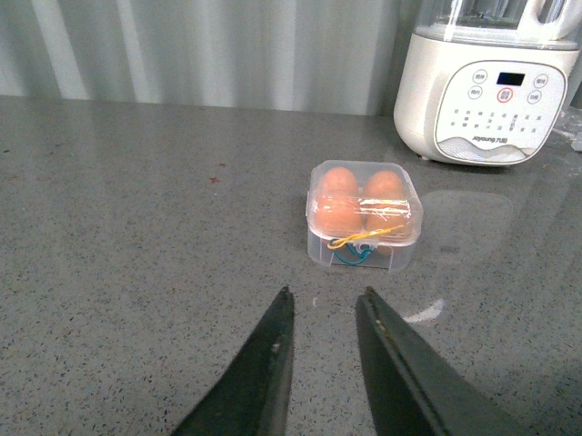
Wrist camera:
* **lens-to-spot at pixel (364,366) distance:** 92 millimetres.
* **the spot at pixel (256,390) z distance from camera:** 63 millimetres.
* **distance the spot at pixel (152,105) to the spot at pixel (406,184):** 602 millimetres.
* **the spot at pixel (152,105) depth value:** 744 millimetres.
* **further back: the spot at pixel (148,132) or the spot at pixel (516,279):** The spot at pixel (148,132).
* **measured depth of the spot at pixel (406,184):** 334 millimetres.
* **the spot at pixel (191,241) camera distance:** 346 millimetres.
